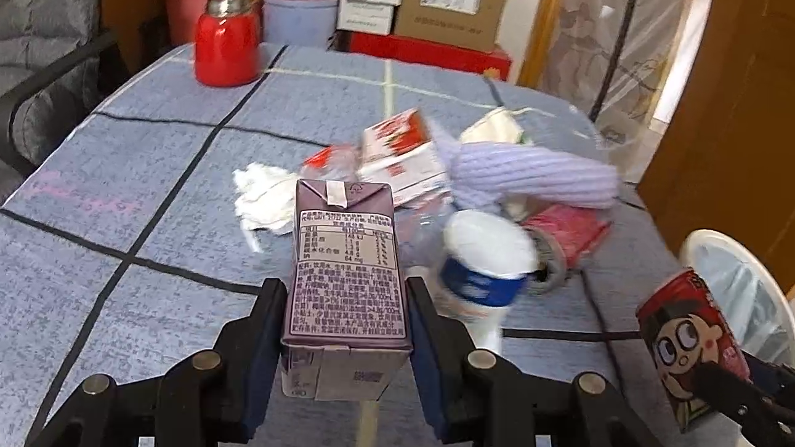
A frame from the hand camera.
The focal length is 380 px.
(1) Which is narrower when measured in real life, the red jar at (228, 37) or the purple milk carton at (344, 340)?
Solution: The purple milk carton
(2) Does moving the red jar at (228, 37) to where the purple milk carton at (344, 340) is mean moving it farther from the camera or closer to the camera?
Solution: Closer
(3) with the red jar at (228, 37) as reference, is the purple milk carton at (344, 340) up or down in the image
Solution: Down
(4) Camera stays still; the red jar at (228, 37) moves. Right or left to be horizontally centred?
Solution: Right
